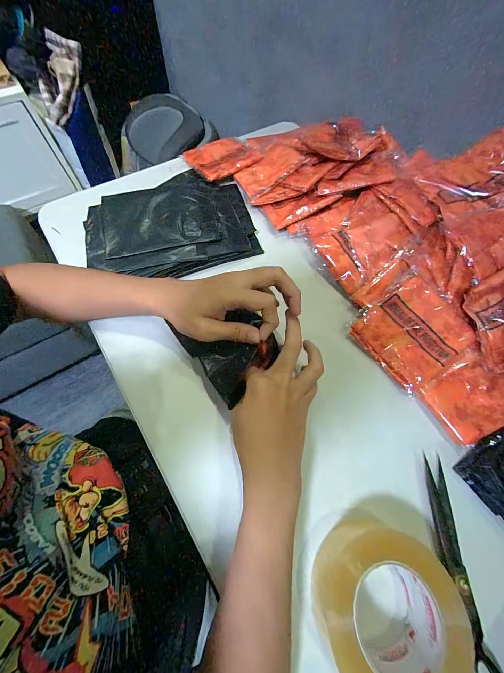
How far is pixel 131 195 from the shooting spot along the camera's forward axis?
43.2 cm

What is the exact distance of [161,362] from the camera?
0.35 m

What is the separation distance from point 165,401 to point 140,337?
0.322ft

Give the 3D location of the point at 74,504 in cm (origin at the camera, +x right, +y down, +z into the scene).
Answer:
(-20.9, 19.8, 29.7)

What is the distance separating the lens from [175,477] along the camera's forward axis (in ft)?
0.97

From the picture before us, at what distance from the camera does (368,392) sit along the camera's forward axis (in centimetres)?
35.0

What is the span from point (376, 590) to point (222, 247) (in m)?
0.46

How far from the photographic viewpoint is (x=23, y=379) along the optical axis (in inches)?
36.18

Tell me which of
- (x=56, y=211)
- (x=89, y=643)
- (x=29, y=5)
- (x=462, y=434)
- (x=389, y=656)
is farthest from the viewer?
(x=29, y=5)

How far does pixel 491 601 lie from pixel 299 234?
1.694ft

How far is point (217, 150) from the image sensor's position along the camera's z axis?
517mm

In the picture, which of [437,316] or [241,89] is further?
[241,89]

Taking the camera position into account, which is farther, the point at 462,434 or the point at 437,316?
the point at 437,316

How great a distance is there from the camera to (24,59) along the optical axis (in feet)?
2.75

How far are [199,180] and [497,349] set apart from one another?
54.1 cm

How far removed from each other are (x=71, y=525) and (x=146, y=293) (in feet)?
0.89

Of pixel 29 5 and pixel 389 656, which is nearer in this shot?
pixel 389 656

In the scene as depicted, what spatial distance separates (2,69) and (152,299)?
3.607 ft

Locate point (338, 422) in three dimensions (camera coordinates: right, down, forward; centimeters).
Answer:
(11.6, 11.5, 33.8)

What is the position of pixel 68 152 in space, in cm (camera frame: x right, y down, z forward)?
(-66.0, -66.2, 90.8)

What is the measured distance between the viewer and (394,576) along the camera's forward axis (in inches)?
10.48

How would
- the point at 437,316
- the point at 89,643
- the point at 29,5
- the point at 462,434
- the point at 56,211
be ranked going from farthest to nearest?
the point at 29,5
the point at 56,211
the point at 437,316
the point at 462,434
the point at 89,643

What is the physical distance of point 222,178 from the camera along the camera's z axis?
0.48 metres
